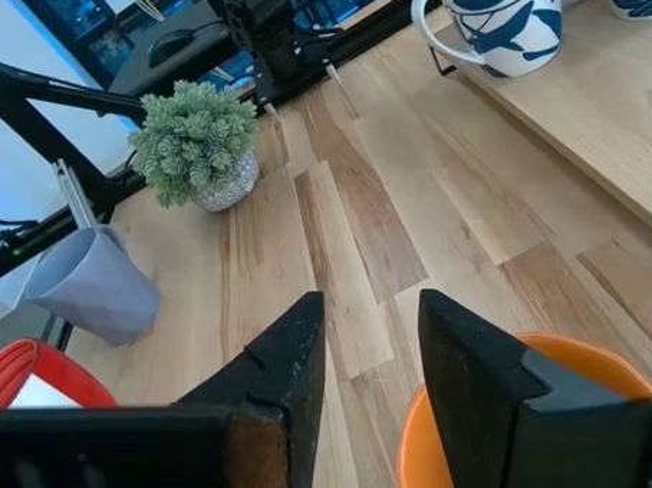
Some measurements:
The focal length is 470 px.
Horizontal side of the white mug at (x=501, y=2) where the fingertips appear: left
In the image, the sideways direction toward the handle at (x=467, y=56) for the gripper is right.
